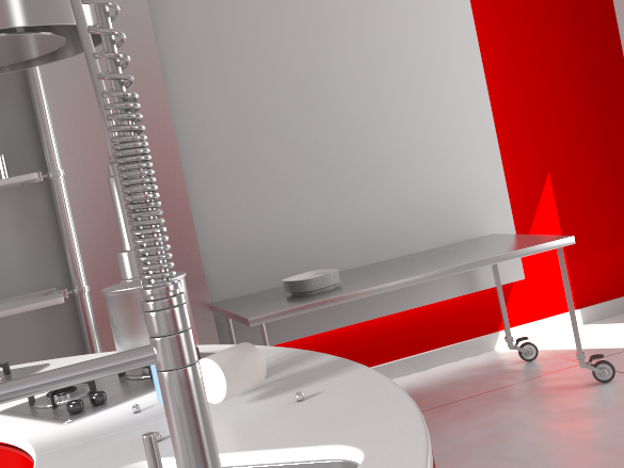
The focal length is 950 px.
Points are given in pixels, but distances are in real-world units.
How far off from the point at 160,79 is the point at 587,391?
240 cm

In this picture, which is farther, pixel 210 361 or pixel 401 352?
pixel 401 352

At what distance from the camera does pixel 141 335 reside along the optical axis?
1989mm

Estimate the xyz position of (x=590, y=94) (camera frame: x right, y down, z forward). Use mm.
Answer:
(1619, -816, 5564)

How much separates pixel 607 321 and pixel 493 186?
3.78ft

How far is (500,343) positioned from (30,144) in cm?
279

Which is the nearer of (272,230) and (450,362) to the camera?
(272,230)

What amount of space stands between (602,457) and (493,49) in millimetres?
2630

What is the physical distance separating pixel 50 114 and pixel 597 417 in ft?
8.52

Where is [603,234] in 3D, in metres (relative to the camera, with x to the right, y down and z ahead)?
(1.69, 0.00, 5.60)

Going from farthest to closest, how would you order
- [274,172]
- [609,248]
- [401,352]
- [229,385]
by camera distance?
[609,248], [401,352], [274,172], [229,385]

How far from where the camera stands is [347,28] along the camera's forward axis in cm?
475

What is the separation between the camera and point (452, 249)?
4656 millimetres

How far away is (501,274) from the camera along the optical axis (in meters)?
5.05

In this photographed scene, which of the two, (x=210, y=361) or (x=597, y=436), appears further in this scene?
(x=597, y=436)

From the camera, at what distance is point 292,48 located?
4663 millimetres

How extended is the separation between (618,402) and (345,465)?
3.03m

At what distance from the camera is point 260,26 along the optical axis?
4.61m

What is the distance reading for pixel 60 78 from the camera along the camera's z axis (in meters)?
4.24

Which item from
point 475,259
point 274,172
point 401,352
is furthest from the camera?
point 401,352

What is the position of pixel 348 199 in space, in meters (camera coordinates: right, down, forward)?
(0.18, -0.17, 4.77)

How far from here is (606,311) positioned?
5592mm

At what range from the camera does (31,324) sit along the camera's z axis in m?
4.28
